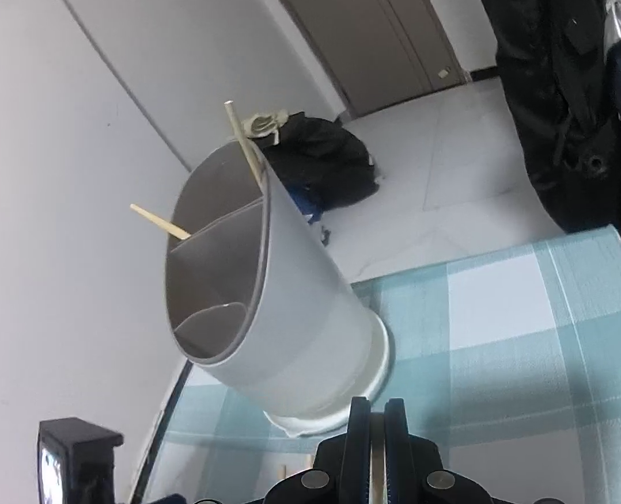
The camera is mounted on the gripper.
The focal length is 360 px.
Between the holder at <277, 309> and the spot at pixel <171, 103>, the nearer to the camera turns out to be the holder at <277, 309>.
Between the spot at pixel <100, 447> and the spot at pixel <402, 97>, the nearer to the camera turns out to be the spot at pixel <100, 447>.
The spot at pixel <195, 174> appears at a camera distance of 0.244m.
The camera is separated from the spot at pixel <215, 481> by 0.247m.
The distance separating the spot at pixel <402, 97> and the spot at pixel <171, 103> is roughly 1.611m.
In this image, the depth of the spot at pixel <618, 107> is roughly 0.205m.
The distance between the lens and the spot at pixel <373, 386> is 0.221m.
The straight-line distance between the spot at pixel <100, 447> and the holder at <277, 309> is 0.113m.
